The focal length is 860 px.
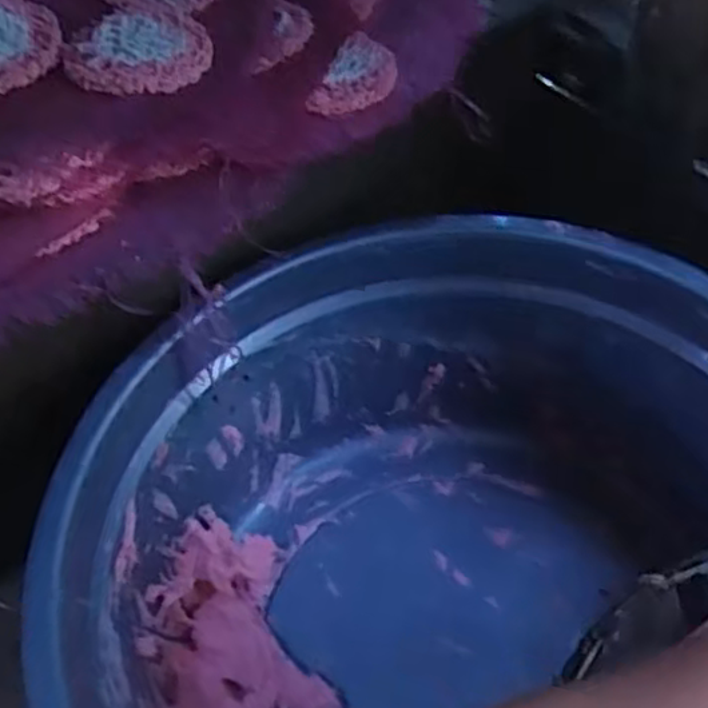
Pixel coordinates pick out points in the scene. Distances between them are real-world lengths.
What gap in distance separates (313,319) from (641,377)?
0.686 feet

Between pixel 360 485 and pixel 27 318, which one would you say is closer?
pixel 27 318

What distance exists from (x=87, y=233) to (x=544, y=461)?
339 mm

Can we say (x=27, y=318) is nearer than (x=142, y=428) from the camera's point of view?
Yes

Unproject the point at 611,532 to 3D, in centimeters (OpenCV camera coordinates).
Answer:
(16.8, 11.7, 57.0)

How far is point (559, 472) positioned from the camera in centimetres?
59.0

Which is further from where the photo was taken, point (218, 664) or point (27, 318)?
point (218, 664)

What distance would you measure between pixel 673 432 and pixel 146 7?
0.406 m

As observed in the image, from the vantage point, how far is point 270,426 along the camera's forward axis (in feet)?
1.883

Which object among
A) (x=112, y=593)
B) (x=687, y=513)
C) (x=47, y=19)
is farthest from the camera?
(x=687, y=513)

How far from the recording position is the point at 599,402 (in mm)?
567

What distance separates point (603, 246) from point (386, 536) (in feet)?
0.779

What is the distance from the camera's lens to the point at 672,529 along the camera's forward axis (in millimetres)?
548

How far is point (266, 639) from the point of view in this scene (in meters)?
0.524

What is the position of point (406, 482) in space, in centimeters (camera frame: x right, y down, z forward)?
(3.7, 9.1, 61.2)

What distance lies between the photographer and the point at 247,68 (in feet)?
1.597

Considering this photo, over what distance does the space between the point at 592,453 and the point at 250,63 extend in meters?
0.329

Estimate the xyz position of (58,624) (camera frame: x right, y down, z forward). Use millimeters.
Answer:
(-130, 119, 378)

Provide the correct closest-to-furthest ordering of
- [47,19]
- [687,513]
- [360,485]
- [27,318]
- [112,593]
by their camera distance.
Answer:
[27,318]
[112,593]
[47,19]
[687,513]
[360,485]

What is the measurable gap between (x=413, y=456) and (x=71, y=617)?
295mm

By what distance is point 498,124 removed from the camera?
60.0 centimetres

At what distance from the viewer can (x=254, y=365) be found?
1.741 feet

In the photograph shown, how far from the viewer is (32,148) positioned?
1.408 feet
